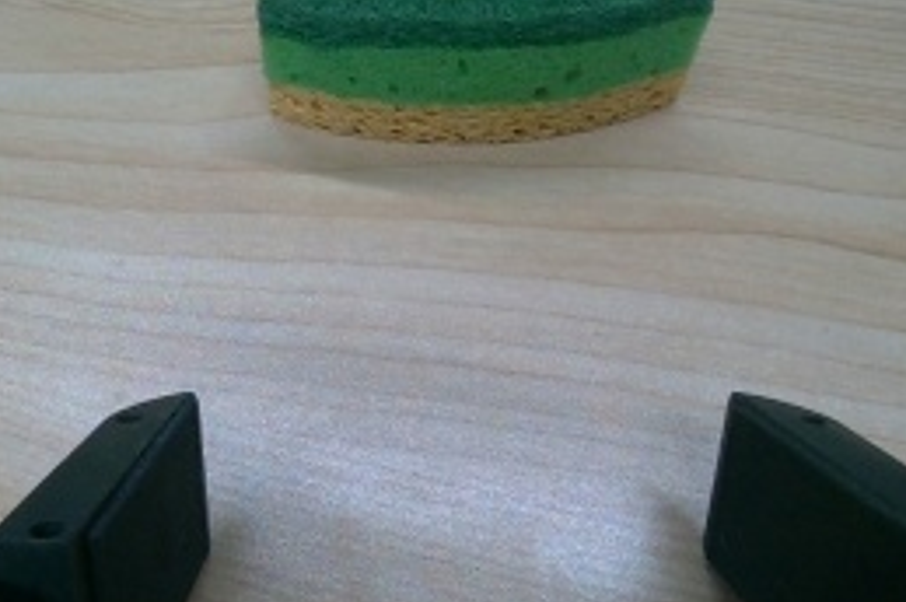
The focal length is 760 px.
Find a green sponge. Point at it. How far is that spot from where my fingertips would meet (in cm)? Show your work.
Where the fingertips would meet: at (453, 474), depth ≈ 11.2 cm
Green sponge: at (397, 68), depth ≈ 12.9 cm
Ahead = object depth - fingertip depth = 12.9 - 11.2 = 1.7 cm
Right of the fingertips ≈ -0.8 cm
Down from the fingertips ≈ -6.8 cm
Total distance = √(ahead² + right² + down²) = √(1.7² + (-0.8)² + (-6.8)²) = 7.1 cm
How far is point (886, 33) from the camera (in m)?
0.162
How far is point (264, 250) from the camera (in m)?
0.133
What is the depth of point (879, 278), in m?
0.132
